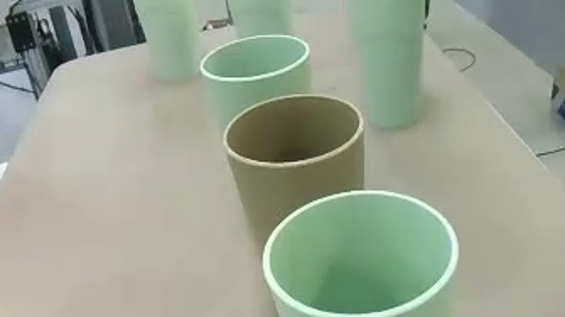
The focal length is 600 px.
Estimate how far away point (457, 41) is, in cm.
320.6
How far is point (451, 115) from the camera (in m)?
0.69
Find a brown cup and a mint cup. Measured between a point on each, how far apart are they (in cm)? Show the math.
Brown cup: at (311, 162), depth ≈ 33.4 cm
Mint cup: at (360, 265), depth ≈ 32.3 cm
Difference across the image ≈ 6.2 cm
Depth difference = 33.4 − 32.3 = 1.1 cm
Total distance = √(difference across the image² + depth difference²) = √(6.2² + 1.1²) = 6.3 cm
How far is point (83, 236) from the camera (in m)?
0.57
